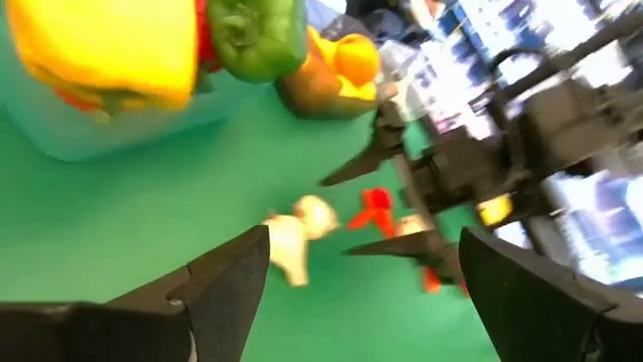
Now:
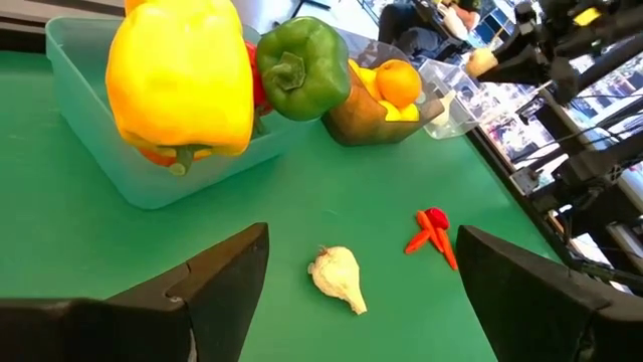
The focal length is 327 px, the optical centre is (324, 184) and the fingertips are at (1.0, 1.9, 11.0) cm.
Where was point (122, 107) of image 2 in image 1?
[27, 33]
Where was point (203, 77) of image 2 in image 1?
[135, 12]
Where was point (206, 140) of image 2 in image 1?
[136, 86]
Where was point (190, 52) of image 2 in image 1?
out of view
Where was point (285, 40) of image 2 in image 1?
out of view
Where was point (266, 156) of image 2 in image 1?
[211, 117]
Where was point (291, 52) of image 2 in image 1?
[246, 5]
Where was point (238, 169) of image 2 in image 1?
[177, 128]
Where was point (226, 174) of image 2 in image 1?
[163, 132]
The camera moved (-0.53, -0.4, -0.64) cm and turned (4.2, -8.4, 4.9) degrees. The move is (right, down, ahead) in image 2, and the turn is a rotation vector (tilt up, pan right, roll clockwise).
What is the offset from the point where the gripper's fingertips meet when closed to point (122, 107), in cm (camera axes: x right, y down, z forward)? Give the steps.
Match in image 1: (27, 33)
Lens distortion: small
Corrected for the turn = (27, 33) rotated by (-4.2, 8.4, -4.9) degrees = (102, 96)
Disparity in x = 102 - 122 = -20 px
Pixels from centre = 102 - 324 = -222 px
Depth = (focal length * move right - pixels from centre * move ahead) / disparity = (327 * (-0.53) - (-222) * (-0.64)) / (-20) = (-173.31 - 142.08) / (-20) = -315.39 / (-20) = 15.8 cm
Right of the camera ~ -9.9 cm
Down from the camera ~ -3.8 cm
Offset = (right, down, depth) - fingertips = (-9.9, -3.8, 15.8) - (1.0, 1.9, 11.0) = (-10.9, -5.7, 4.8) cm
Between the fingers? no
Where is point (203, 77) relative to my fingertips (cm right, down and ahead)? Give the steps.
Match in image 1: (135, 12)
Lens distortion: small, but the shift is too small to rely on once the turn is undone
Depth ~ 15.6 cm
Right of the camera = (x - centre x) * depth / focal length = (203 - 324) * 15.6 / 327 = -5.8 cm
Down from the camera = (y - centre y) * depth / focal length = (77 - 184) * 15.6 / 327 = -5.1 cm
Offset = (right, down, depth) - fingertips = (-5.8, -5.1, 15.6) - (1.0, 1.9, 11.0) = (-6.8, -7.0, 4.6) cm
Between the fingers? no
